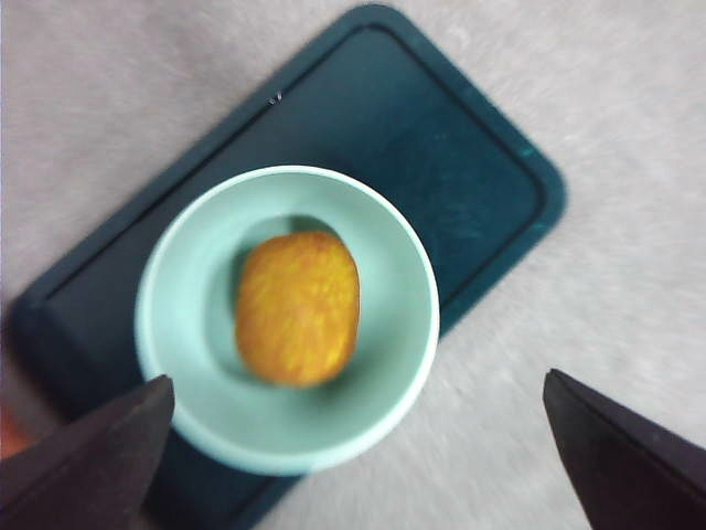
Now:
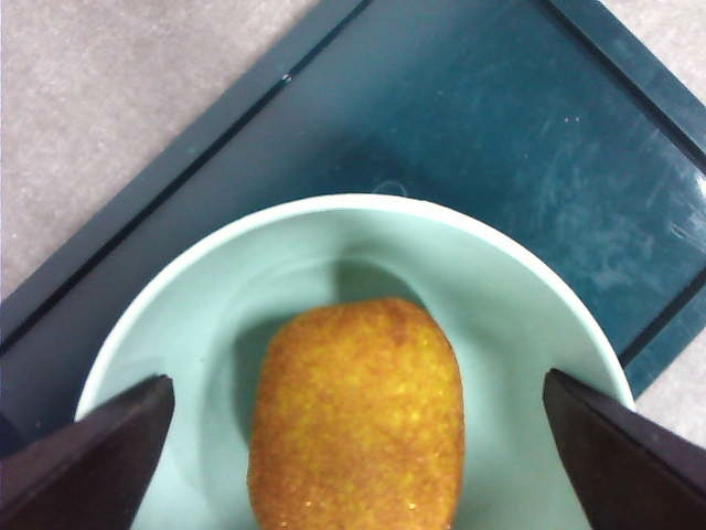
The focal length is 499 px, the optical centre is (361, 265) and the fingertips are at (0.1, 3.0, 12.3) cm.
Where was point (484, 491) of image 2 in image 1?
[371, 345]
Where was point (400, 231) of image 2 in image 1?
[330, 194]
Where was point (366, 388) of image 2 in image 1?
[299, 273]
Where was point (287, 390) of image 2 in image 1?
[256, 274]
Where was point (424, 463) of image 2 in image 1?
[330, 313]
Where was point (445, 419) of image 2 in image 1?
[343, 292]
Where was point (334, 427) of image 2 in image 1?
[280, 292]
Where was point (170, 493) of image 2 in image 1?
[188, 338]
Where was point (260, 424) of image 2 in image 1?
[240, 295]
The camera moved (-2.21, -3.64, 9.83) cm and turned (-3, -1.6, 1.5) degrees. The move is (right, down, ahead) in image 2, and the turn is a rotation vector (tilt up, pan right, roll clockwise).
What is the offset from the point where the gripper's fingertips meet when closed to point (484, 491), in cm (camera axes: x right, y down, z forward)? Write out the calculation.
Same point in image 1: (371, 345)
Lens distortion: small
Without the rotation = (371, 345) rotated by (3, 1.6, -1.5) degrees = (387, 318)
Disparity in y = 318 − 491 = -173 px
Pixels from centre = 318 − 265 = 53 px
Depth = (focal length × move down − pixels from centre × move ahead) ÷ disparity = (499 × (-3.64) − 53 × 9.83) ÷ (-173) = (-1816.36 − 520.99) ÷ (-173) = -2337.35 ÷ (-173) = 13.5 cm
Right of the camera = (x − centre x) × depth ÷ focal length = (484 − 361) × 13.5 ÷ 499 = 3.3 cm
Down from the camera = (y − centre y) × depth ÷ focal length = (491 − 265) × 13.5 ÷ 499 = 6.1 cm
From the fingertips = (right, down, depth) − fingertips = (3.3, 6.1, 13.5) − (0.1, 3.0, 12.3) = (3.2, 3.1, 1.2) cm
If I closed now, would that point be between the fingertips? no
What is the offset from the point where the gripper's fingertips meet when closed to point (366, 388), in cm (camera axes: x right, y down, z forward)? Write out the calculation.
Same point in image 1: (299, 273)
Lens distortion: small
Without the rotation = (299, 273) rotated by (3, 1.6, -1.5) degrees = (313, 248)
Disparity in y = 248 − 388 = -140 px
Pixels from centre = 248 − 265 = -17 px
Depth = (focal length × move down − pixels from centre × move ahead) ÷ disparity = (499 × (-3.64) − (-17) × 9.83) ÷ (-140) = (-1816.36 − (-167.11)) ÷ (-140) = -1649.25 ÷ (-140) = 11.8 cm
Right of the camera = (x − centre x) × depth ÷ focal length = (366 − 361) × 11.8 ÷ 499 = 0.1 cm
Down from the camera = (y − centre y) × depth ÷ focal length = (388 − 265) × 11.8 ÷ 499 = 2.9 cm
From the fingertips = (right, down, depth) − fingertips = (0.1, 2.9, 11.8) − (0.1, 3.0, 12.3) = (0.0, -0.1, -0.5) cm
If I closed now, would that point be between the fingertips? yes
